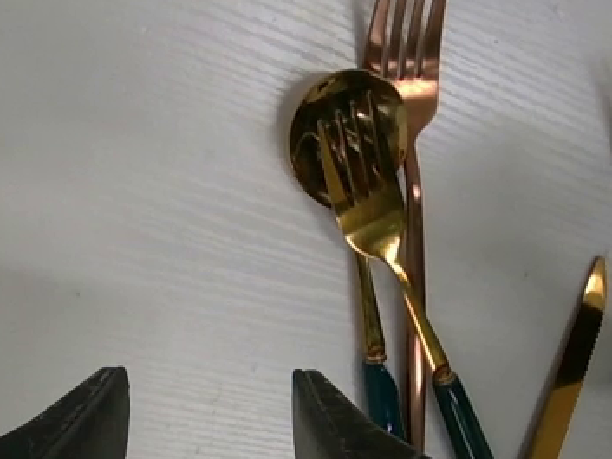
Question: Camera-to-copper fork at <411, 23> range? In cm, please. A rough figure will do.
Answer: 23 centimeters

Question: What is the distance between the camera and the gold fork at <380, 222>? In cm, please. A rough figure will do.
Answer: 23 centimeters

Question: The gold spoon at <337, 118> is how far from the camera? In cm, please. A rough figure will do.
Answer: 22 centimeters

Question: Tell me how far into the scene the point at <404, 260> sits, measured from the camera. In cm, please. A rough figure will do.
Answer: 24 centimeters

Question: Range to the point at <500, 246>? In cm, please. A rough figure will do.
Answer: 26 centimeters

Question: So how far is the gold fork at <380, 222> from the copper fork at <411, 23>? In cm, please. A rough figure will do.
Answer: 6 centimeters

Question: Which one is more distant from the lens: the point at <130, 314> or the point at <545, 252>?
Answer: the point at <545, 252>

